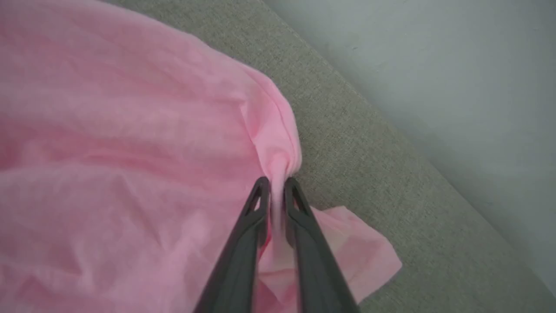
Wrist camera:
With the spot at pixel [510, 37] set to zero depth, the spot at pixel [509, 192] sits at 70 mm.
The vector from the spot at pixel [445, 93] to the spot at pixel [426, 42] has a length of 56 mm.
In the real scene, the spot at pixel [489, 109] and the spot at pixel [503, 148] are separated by 44 mm, point to point.
